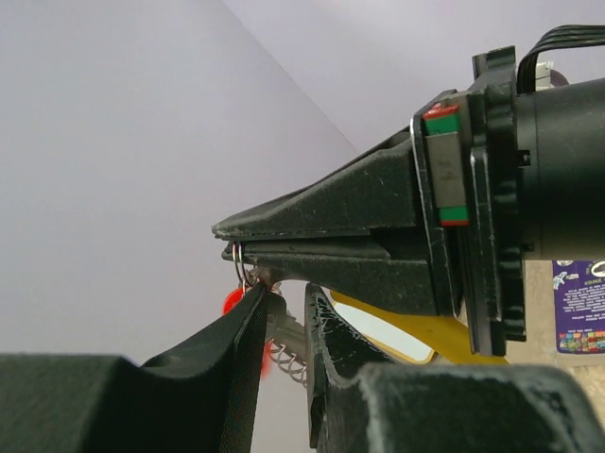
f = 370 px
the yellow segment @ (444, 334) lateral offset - 53 mm right
